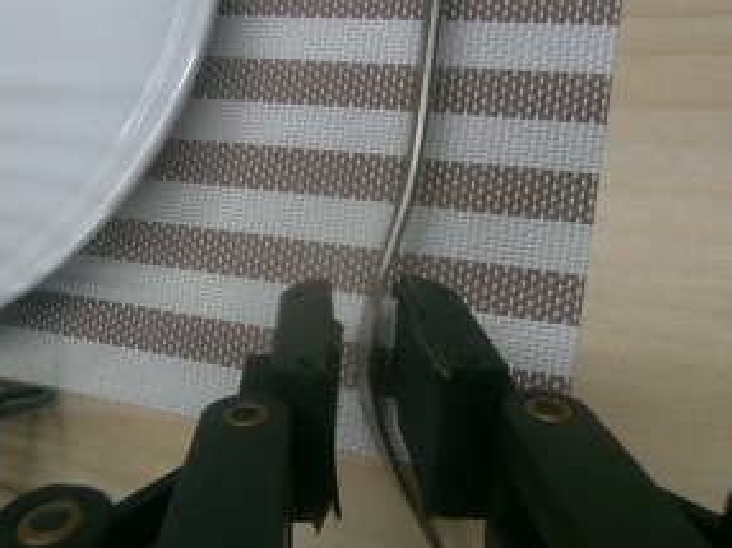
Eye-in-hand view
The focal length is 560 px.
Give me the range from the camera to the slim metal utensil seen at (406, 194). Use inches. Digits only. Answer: 5.2
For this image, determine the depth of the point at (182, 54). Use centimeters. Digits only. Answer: 12.2
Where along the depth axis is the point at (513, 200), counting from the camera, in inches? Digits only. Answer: 5.1
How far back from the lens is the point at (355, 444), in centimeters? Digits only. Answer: 13.1
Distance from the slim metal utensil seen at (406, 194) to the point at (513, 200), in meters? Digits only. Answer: 0.024
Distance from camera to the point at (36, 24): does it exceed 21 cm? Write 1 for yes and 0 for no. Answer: 0
